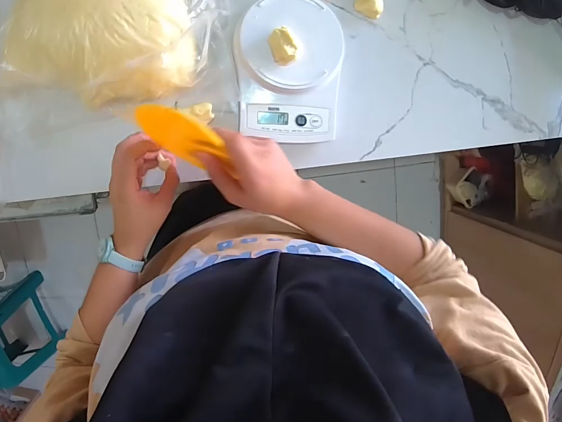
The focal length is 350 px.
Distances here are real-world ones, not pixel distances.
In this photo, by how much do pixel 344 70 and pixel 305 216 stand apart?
0.691ft

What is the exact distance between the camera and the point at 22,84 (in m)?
0.328

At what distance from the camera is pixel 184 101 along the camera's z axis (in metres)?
0.410

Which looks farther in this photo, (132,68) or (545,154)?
(545,154)

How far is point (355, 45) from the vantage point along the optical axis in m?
0.418

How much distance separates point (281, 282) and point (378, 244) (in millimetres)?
175

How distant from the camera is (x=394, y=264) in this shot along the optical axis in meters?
0.351

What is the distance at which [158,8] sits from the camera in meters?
0.331

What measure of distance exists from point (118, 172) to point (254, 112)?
0.577ft

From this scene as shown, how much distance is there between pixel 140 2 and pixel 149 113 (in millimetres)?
158

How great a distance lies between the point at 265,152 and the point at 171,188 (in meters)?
0.128

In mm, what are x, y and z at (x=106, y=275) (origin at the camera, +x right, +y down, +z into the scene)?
(-198, 78, 357)

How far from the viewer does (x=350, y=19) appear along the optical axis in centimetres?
41.1

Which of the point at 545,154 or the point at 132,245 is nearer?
the point at 132,245

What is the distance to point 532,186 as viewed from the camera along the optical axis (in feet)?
2.952

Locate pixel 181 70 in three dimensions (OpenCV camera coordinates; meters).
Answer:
(-0.108, -0.153, 0.346)

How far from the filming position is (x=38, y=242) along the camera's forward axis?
3.740 ft

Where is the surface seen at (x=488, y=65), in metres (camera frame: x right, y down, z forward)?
(0.349, -0.224, 0.457)

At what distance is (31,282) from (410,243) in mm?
1396

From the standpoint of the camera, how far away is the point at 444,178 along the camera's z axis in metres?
1.341
